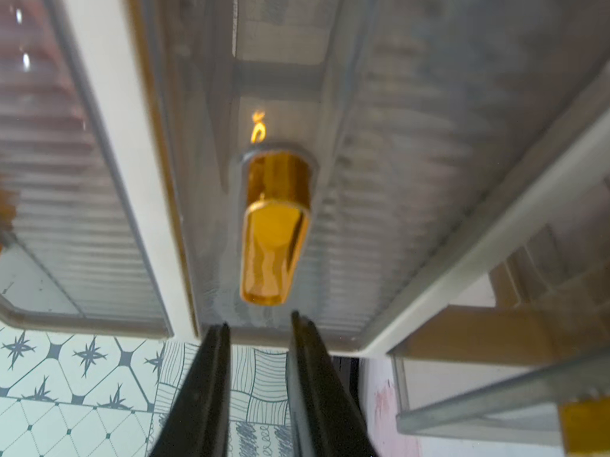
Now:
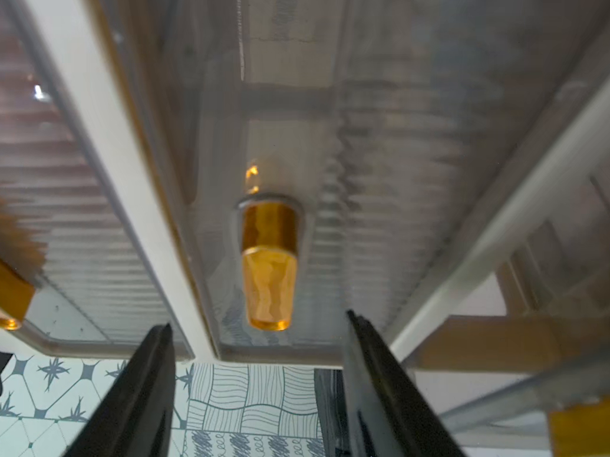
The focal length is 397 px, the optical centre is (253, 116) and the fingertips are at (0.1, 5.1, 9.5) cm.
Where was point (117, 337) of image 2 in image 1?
[91, 311]
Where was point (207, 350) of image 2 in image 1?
[187, 327]
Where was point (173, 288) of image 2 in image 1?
[159, 252]
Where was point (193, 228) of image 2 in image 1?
[186, 187]
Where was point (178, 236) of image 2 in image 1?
[171, 189]
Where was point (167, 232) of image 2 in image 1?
[160, 183]
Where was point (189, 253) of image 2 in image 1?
[181, 212]
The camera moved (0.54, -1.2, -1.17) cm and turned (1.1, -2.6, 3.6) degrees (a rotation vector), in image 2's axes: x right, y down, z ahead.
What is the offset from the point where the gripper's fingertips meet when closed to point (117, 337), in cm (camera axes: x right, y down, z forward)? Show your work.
Same point in image 1: (91, 311)
Lens distortion: small, but non-square pixels can throw off triangulation
Depth: about 15.4 cm
Right of the camera: about -5.3 cm
Down from the camera: about 8.0 cm
Offset = (right, down, depth) - fingertips = (-5.3, 8.0, 15.4) - (0.1, 5.1, 9.5) = (-5.4, 2.9, 5.9) cm
Between the fingers? no
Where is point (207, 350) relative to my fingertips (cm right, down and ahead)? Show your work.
Same point in image 1: (187, 327)
Lens distortion: small, but non-square pixels can throw off triangulation
Depth: about 14.8 cm
Right of the camera: about -1.7 cm
Down from the camera: about 8.1 cm
Offset = (right, down, depth) - fingertips = (-1.7, 8.1, 14.8) - (0.1, 5.1, 9.5) = (-1.8, 3.0, 5.3) cm
Between the fingers? no
